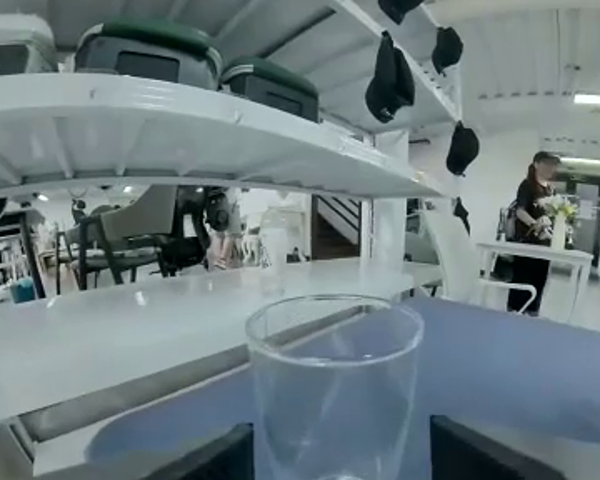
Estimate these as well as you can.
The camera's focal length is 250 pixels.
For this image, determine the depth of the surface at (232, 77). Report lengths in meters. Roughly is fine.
0.59
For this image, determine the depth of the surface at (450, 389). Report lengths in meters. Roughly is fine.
0.20
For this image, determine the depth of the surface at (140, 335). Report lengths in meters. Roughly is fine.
0.37
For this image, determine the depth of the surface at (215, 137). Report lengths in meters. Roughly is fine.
0.49
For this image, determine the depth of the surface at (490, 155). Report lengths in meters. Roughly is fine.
3.84
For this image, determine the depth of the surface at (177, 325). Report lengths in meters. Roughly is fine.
0.42
